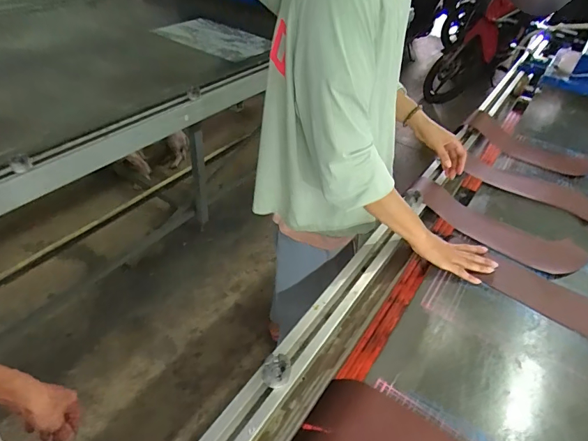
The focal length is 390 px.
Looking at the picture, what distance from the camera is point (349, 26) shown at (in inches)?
19.90

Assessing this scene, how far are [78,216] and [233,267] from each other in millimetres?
703

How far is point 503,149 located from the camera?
105.4 centimetres

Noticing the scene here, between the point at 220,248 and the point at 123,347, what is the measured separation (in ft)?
1.79

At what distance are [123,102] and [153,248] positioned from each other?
61.9cm

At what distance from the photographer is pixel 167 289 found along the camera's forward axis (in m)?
1.46

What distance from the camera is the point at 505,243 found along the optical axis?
0.80 metres

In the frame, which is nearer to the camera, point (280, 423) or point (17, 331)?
point (280, 423)

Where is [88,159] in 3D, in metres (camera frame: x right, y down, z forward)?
(-0.449, -0.133, 0.835)

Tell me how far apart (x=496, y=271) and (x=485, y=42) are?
191.3 centimetres

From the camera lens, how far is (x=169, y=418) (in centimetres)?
118.0

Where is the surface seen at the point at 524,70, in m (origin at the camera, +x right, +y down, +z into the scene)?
(0.752, -0.490, 1.293)

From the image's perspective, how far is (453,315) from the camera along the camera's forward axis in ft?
2.15

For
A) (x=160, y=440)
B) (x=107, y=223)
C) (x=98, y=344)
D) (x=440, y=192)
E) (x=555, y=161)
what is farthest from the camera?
(x=107, y=223)

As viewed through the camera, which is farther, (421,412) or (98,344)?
(98,344)

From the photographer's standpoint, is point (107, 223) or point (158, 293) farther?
point (107, 223)

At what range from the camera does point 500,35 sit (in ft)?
7.30

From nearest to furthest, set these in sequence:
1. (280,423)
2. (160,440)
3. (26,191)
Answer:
(280,423) → (26,191) → (160,440)

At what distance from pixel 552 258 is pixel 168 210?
4.696ft

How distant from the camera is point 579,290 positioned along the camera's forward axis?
71.4cm

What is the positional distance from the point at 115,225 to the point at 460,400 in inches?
60.86

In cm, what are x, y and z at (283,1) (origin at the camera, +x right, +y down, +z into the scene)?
(-1.6, -32.0, 56.8)

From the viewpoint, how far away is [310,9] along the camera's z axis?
50.7 cm
